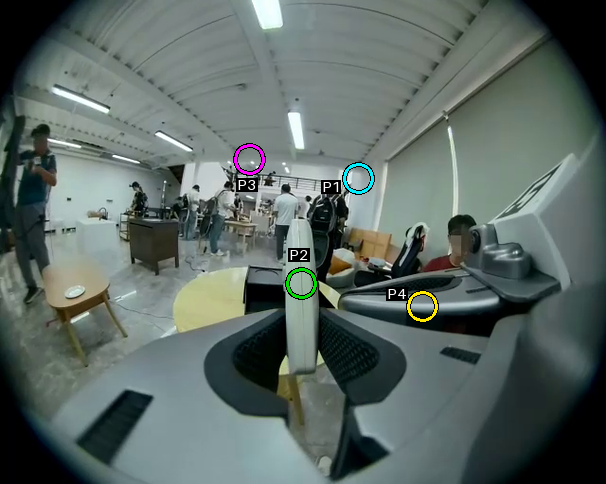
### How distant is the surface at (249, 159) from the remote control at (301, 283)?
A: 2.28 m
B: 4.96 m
B

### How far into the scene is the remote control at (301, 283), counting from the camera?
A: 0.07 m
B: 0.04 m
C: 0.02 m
A

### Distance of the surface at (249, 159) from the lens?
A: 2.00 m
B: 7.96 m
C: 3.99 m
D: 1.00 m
C

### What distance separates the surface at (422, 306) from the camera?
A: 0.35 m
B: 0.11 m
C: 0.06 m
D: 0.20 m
C

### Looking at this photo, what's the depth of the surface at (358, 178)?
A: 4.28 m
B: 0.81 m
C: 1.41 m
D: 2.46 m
A

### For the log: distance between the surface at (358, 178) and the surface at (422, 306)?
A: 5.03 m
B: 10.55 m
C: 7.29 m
A

